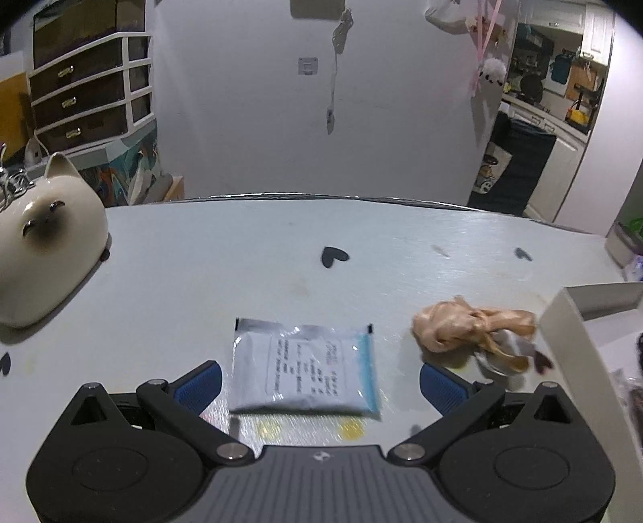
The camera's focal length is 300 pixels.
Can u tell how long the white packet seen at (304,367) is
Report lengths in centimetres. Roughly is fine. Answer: About 10 centimetres, I think.
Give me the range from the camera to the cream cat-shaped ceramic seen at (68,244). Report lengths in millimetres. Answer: Around 203 millimetres.
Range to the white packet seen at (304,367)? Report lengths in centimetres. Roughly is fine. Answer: Around 20 centimetres.
